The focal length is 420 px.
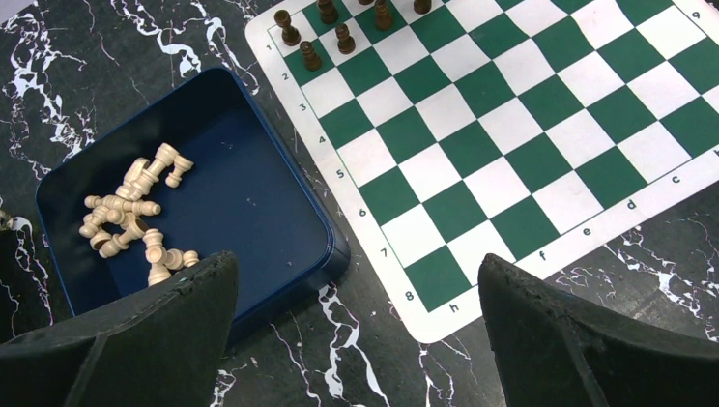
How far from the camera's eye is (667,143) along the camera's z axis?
12.00 inches

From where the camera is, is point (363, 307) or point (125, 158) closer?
point (363, 307)

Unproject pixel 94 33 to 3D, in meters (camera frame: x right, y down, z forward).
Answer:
(-0.276, -0.177, 0.436)

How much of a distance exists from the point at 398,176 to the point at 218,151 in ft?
0.527

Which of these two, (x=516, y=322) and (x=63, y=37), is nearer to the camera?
(x=516, y=322)

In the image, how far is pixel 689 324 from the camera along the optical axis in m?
0.272

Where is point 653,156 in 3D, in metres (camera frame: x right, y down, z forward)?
(0.218, -0.035, 0.304)

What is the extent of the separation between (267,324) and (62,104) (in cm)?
31.1

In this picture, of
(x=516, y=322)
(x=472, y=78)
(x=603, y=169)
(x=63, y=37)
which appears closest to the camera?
(x=516, y=322)

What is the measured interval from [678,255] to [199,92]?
0.377 meters

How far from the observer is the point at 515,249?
30.3 centimetres

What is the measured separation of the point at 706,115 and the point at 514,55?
0.147 m

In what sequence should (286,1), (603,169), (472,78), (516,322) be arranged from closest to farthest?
(516,322), (603,169), (472,78), (286,1)

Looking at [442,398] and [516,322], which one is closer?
[516,322]

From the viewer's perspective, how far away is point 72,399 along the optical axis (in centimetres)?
6.4

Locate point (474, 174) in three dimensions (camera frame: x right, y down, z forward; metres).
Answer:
(0.089, -0.022, 0.324)

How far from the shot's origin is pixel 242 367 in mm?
315

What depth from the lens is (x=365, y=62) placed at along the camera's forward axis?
369mm

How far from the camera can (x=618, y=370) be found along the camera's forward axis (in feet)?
0.219

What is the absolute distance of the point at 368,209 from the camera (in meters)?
0.331

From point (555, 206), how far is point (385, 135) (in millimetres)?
142

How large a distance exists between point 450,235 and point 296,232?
4.78 inches

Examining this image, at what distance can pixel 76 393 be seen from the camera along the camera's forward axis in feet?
0.213
